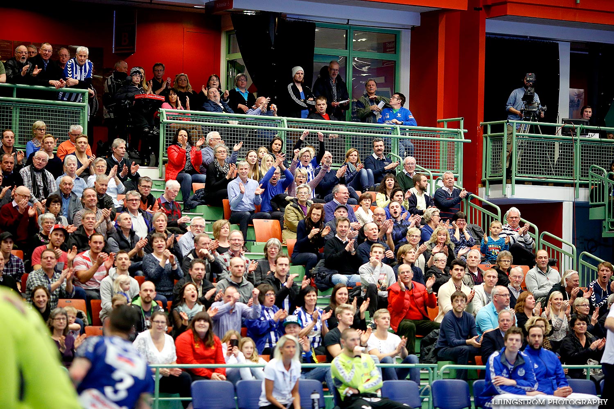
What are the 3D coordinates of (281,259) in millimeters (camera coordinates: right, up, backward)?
(-281, -599, -18750)

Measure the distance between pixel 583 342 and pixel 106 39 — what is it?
541 inches

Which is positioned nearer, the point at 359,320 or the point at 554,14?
the point at 359,320

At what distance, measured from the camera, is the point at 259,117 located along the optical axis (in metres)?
26.0

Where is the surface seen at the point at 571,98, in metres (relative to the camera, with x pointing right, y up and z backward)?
(5.52, 2.22, -36.25)

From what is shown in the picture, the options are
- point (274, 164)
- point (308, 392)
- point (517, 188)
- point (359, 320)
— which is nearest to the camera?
point (308, 392)

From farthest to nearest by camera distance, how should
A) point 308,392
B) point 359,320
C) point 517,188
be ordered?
point 517,188 → point 359,320 → point 308,392

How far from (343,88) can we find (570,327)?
11.2 m

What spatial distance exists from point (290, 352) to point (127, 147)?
11.6m

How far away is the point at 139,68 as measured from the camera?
2644cm

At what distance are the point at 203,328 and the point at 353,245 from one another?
4657 mm

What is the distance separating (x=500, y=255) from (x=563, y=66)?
45.3 ft

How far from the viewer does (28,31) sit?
96.7 ft

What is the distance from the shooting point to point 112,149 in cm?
2284

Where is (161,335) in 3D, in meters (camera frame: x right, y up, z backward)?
(-1.30, -1.18, -15.57)

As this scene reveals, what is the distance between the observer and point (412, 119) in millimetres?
29594

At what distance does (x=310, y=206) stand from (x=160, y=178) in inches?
160

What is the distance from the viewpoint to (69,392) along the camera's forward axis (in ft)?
19.9

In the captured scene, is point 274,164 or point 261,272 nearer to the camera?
point 261,272

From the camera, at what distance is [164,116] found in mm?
24437

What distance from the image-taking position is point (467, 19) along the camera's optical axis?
32125mm

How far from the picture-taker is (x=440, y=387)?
16141 millimetres

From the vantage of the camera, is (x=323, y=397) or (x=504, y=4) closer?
(x=323, y=397)
